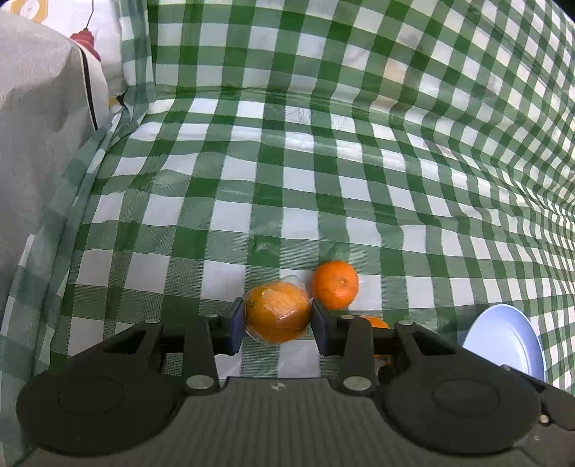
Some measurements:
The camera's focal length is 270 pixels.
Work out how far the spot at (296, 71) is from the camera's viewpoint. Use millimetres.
About 301 millimetres.
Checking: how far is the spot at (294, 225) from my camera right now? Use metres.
It's roughly 0.239 metres from the lens.
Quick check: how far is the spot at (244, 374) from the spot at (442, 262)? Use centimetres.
Approximately 23.1 centimetres.
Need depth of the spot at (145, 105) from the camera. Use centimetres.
26.3 centimetres or so.
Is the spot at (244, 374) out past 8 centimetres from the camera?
yes
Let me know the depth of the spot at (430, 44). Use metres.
Maybe 0.253 metres.
